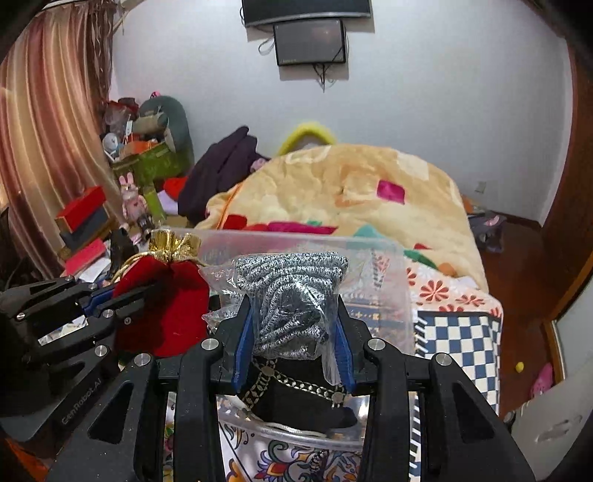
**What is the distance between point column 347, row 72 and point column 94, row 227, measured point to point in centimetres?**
157.6

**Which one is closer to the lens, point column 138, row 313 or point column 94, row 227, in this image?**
point column 138, row 313

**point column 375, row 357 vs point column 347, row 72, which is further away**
point column 347, row 72

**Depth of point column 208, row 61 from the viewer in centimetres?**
109.1

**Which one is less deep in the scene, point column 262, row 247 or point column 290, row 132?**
point column 262, row 247

